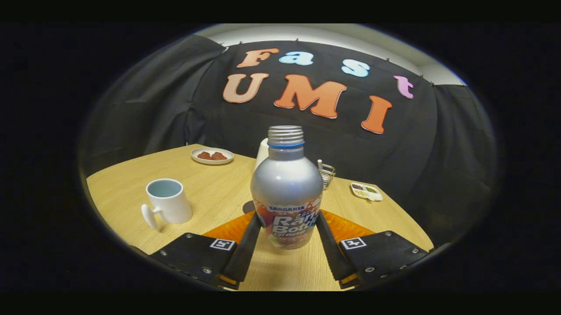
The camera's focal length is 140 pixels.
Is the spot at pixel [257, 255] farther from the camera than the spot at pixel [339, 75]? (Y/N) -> N.
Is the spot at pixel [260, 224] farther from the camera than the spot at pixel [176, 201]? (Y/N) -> N.
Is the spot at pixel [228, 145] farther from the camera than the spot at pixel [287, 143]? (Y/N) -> Y.
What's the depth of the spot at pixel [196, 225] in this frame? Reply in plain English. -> Around 22.9 centimeters.
